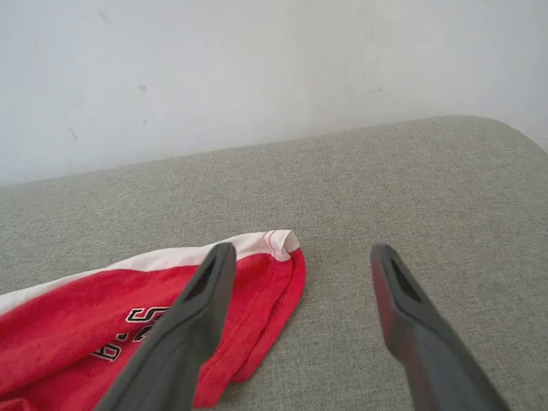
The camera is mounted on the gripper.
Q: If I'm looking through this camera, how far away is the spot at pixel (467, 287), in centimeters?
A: Roughly 22.3 cm.
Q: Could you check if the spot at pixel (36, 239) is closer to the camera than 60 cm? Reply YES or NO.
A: YES.
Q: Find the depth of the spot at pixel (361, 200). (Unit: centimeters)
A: Roughly 31.2 cm.
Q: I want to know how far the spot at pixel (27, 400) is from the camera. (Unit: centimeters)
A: Roughly 18.7 cm.
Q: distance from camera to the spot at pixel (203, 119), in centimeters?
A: Roughly 52.5 cm.
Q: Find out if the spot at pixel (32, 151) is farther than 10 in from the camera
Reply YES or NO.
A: YES.
